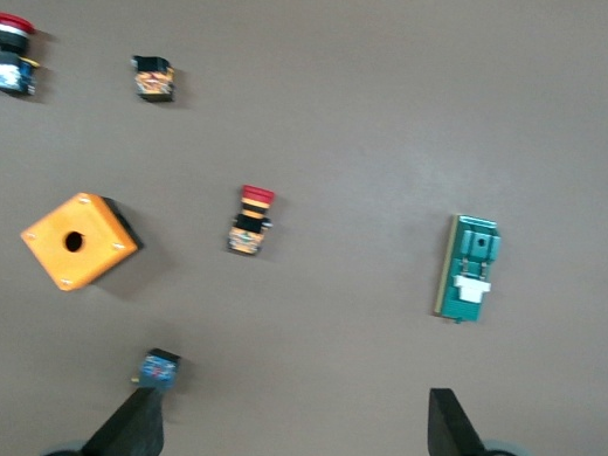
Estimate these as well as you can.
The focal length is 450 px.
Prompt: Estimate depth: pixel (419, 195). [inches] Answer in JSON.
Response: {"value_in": 20.9}

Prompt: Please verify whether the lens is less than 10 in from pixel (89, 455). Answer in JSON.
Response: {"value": true}

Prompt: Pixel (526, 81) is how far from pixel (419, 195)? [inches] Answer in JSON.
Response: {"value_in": 7.5}

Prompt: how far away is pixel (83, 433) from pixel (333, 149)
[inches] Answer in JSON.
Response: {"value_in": 17.4}

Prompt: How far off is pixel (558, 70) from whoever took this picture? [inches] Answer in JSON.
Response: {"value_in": 21.0}

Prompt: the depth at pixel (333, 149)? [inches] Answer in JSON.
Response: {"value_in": 21.0}

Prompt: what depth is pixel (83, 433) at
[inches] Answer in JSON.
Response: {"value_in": 20.9}

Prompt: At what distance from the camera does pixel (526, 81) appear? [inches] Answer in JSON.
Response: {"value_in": 21.0}

